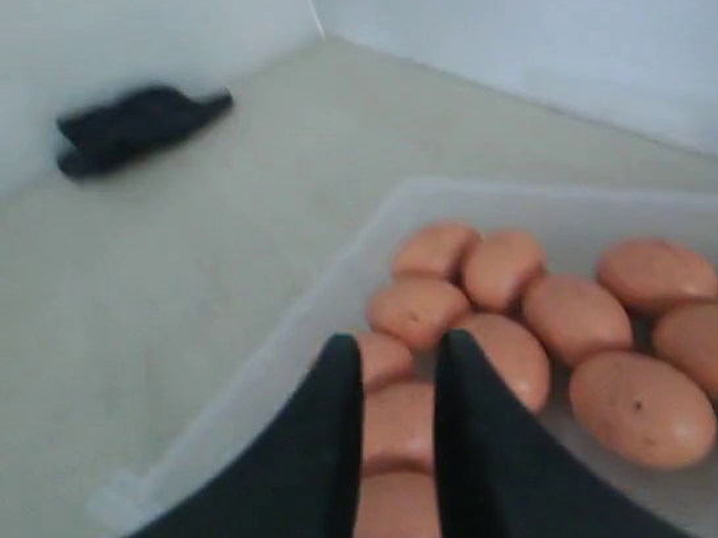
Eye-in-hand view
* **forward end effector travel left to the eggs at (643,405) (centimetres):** 10.5
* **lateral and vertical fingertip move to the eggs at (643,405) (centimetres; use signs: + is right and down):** (9.6, 8.7)
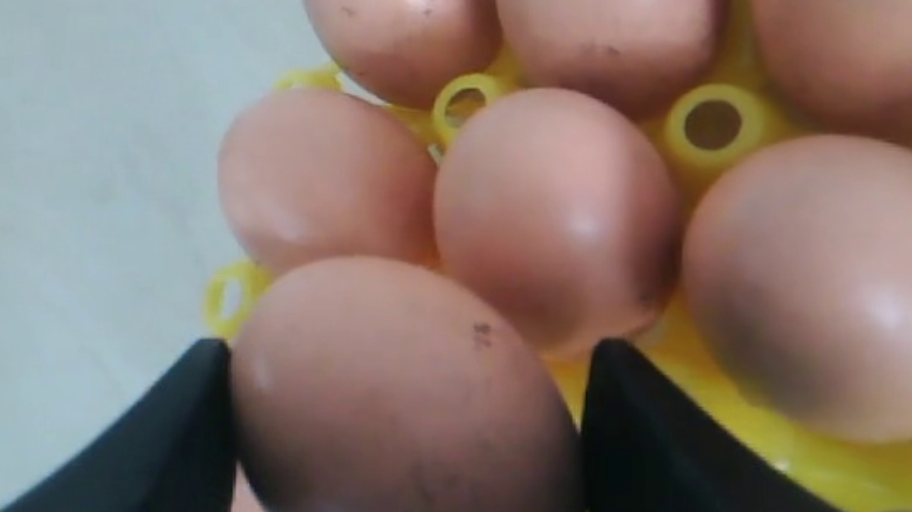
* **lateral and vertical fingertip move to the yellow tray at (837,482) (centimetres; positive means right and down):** (6.6, 1.4)
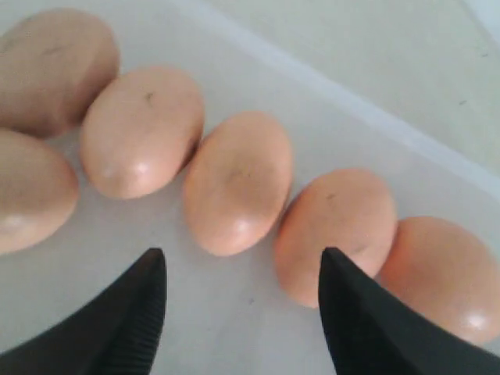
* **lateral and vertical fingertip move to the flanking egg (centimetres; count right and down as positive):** (-3.8, -3.8)
